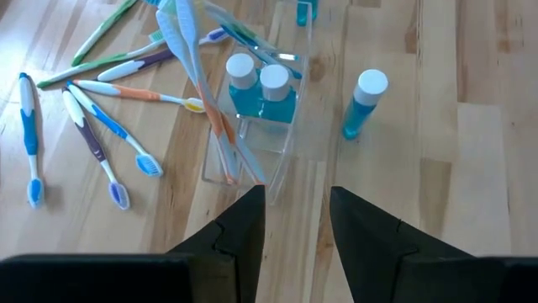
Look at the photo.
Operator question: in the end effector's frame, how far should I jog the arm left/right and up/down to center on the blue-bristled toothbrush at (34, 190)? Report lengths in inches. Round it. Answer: left 10 inches, down 3 inches
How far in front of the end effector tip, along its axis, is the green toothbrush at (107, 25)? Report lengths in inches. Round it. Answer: 12 inches
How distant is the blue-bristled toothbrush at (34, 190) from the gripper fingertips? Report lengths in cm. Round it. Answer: 32 centimetres
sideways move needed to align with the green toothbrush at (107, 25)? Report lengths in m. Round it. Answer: left 0.23 metres
